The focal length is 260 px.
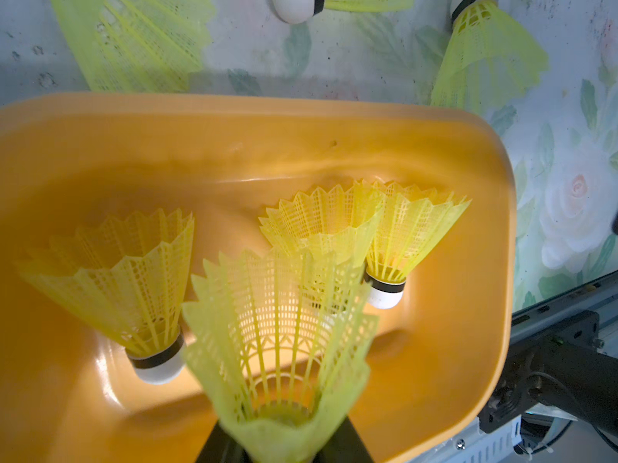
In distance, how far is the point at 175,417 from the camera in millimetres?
141

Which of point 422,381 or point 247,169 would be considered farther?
point 422,381

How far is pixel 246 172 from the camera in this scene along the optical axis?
5.74 inches

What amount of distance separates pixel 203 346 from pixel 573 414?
1.140ft

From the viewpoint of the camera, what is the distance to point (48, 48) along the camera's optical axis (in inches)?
4.39

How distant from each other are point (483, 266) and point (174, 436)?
0.663 feet

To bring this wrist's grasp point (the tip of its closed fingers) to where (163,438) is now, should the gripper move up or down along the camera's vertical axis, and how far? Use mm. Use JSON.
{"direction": "down", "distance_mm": 53}

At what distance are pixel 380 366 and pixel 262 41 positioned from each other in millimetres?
218

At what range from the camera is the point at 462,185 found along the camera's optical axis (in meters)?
0.158

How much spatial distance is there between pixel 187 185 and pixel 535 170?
1.056 feet

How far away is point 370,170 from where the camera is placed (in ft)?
0.553

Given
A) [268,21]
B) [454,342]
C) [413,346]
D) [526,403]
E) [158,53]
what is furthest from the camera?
[526,403]

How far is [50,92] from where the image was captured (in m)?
0.113

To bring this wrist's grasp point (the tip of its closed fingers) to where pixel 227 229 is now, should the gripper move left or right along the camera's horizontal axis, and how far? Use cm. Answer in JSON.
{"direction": "left", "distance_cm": 3.9}

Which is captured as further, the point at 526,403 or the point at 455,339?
the point at 526,403

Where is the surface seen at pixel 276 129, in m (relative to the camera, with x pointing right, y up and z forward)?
(-0.013, 0.037, 0.102)

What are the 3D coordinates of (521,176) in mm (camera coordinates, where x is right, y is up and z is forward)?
(200, 49, 274)

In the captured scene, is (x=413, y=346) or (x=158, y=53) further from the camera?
(x=413, y=346)

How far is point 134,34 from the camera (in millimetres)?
126

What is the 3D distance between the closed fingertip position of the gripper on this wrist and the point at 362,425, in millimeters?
91

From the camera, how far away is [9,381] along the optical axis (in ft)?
0.256

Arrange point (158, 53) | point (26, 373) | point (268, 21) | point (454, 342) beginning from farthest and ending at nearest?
point (454, 342), point (268, 21), point (158, 53), point (26, 373)

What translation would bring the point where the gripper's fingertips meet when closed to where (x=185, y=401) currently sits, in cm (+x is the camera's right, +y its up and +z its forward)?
(-6.5, -4.1, 5.4)

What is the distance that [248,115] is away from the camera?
0.289 feet

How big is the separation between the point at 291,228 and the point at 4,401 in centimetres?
13.3

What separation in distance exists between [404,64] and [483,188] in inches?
4.19

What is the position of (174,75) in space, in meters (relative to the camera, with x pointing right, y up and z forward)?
(-0.072, 0.078, 0.135)
